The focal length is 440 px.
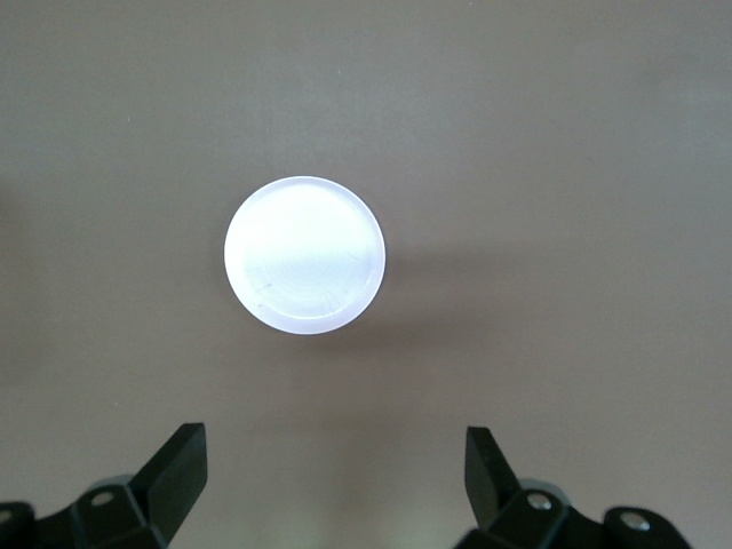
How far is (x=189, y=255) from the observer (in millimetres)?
526

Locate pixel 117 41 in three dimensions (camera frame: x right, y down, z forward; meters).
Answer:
(-0.272, -0.254, 0.474)

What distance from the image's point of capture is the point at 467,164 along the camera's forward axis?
0.51 metres

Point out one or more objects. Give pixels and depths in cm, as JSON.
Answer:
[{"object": "white plate", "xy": [304, 255], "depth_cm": 52.8}]

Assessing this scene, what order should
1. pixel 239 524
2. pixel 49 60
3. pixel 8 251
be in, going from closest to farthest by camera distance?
pixel 49 60, pixel 8 251, pixel 239 524

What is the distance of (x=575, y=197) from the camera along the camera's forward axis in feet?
1.73

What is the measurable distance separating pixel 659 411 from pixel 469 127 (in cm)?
45.2

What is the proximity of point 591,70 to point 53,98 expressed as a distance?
23.72 inches

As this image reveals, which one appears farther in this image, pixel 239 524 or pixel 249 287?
pixel 239 524

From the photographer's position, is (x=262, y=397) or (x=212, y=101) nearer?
(x=212, y=101)

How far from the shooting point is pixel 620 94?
503 mm

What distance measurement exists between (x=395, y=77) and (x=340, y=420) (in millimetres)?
423

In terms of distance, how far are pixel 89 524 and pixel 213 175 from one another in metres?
0.46

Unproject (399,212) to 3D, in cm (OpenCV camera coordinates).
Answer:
(3.6, -7.6, 52.3)

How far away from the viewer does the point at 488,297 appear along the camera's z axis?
1.799 feet

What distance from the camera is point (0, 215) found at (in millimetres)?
508

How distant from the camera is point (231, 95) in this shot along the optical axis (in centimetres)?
49.0

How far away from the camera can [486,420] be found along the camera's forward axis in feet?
1.91
